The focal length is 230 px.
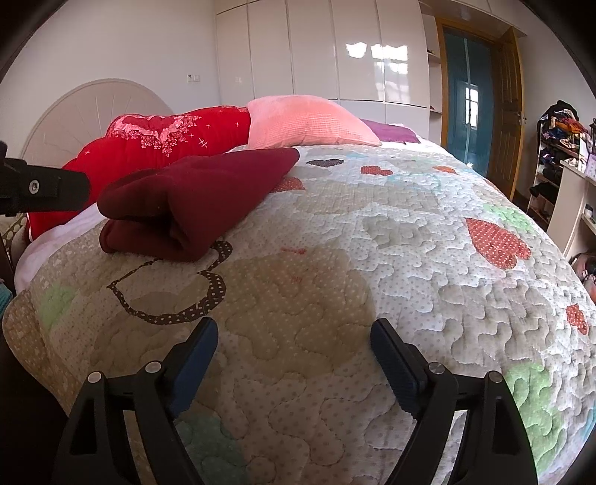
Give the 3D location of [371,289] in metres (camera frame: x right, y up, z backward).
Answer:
(0.053, -0.022, -0.147)

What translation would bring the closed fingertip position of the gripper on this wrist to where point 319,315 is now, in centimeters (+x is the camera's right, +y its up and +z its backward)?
(1.5, 0.2, -0.5)

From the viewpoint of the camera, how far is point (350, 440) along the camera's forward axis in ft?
0.243

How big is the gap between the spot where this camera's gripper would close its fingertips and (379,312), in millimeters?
52

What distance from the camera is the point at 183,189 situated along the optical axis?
150 mm

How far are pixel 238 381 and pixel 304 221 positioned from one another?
16.5 centimetres

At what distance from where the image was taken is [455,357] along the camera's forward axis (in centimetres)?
9.7

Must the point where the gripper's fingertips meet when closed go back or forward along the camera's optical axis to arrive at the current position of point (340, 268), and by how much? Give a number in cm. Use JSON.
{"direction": "forward", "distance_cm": 3.8}

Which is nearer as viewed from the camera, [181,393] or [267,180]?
[181,393]

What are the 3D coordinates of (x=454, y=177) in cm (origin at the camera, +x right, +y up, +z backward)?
(31.0, 15.4, -34.1)

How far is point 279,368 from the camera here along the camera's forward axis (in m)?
0.108

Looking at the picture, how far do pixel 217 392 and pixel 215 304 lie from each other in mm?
64

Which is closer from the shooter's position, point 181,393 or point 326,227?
point 181,393

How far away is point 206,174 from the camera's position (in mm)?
189

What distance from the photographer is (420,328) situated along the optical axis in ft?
0.386

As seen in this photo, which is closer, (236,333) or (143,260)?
(236,333)

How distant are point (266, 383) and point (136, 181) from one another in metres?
0.186

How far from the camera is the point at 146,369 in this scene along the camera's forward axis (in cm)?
6.5

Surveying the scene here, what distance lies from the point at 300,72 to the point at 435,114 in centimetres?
147.3

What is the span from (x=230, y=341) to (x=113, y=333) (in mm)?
102

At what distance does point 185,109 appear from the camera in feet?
5.242

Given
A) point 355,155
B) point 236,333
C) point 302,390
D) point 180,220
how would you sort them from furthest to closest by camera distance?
1. point 355,155
2. point 180,220
3. point 236,333
4. point 302,390

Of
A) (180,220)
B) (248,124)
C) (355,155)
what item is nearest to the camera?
(180,220)

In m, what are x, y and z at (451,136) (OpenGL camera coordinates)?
(2.016, 1.533, -2.092)

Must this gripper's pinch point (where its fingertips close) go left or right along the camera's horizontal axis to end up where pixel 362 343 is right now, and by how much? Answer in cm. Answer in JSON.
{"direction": "right", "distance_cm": 3.7}

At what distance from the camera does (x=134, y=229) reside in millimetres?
198

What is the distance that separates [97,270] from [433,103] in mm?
2815
